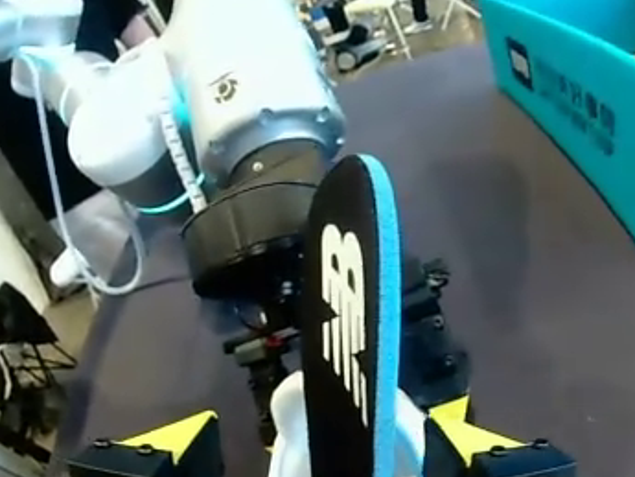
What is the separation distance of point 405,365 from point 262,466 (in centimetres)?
14.7

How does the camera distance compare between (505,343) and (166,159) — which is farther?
(166,159)

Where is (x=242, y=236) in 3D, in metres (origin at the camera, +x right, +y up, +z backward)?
(-0.028, 0.001, -0.145)

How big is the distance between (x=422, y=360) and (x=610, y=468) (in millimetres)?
138

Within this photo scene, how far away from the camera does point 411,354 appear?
0.584 feet

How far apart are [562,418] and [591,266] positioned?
12.3 cm

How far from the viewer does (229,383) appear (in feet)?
1.022

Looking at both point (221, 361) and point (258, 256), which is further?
point (221, 361)

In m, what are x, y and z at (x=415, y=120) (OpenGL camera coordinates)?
(0.129, 0.160, -0.494)

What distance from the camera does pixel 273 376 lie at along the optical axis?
21.0cm

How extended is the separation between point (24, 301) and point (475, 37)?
3619 mm

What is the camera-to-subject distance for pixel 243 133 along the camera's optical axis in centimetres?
20.8

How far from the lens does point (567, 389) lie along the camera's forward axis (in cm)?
19.1

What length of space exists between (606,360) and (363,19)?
139.11 inches

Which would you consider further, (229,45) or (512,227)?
(512,227)

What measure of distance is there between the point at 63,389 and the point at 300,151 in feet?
7.150

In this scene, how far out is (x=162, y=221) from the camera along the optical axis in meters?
0.607

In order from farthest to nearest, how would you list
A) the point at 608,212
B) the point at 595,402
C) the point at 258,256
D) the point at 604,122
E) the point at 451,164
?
the point at 451,164
the point at 608,212
the point at 604,122
the point at 595,402
the point at 258,256

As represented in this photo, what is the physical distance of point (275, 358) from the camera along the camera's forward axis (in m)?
0.214

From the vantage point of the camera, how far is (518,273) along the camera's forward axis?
0.879ft

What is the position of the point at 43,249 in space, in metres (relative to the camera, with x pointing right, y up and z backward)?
(-2.145, -0.031, -2.489)

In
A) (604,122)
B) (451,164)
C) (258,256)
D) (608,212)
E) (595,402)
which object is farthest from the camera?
(451,164)

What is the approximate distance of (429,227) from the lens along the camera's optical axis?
0.344m
